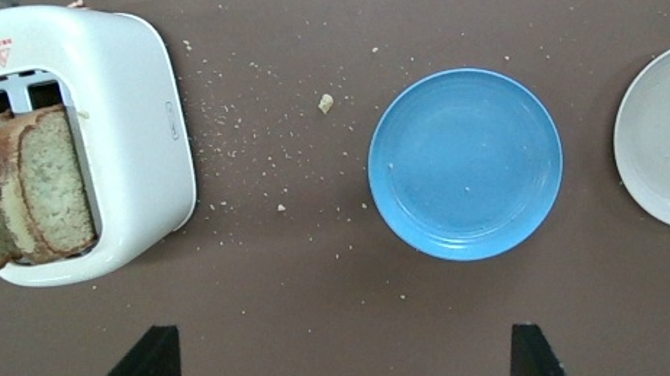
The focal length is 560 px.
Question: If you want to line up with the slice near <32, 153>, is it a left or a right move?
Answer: Left

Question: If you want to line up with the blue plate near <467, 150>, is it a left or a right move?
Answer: Right

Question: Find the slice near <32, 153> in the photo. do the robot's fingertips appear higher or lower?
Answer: Lower

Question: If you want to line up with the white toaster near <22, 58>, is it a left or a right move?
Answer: Left

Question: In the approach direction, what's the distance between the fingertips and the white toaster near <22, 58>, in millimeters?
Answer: 267 mm

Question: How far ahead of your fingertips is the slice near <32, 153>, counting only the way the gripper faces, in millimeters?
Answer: 223 mm

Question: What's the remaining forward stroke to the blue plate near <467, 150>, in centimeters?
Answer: 42.4 cm

